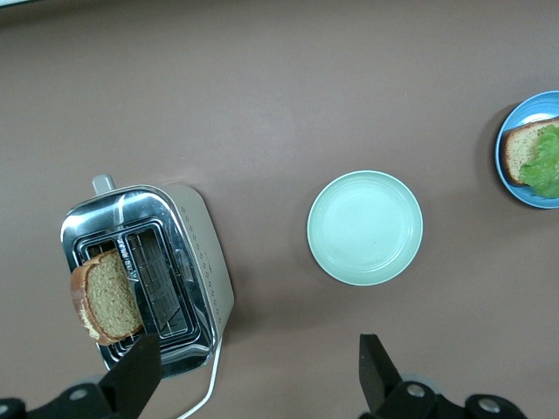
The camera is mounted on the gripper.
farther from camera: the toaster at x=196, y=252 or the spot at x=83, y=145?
The spot at x=83, y=145 is further.
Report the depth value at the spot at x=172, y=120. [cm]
It's about 57.6cm away.
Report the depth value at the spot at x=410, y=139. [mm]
584mm, roughly.
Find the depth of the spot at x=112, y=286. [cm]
Looks like 41.3cm.
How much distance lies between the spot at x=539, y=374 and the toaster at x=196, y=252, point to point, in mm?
approx 667mm
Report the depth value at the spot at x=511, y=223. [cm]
Its depth is about 60.0cm.
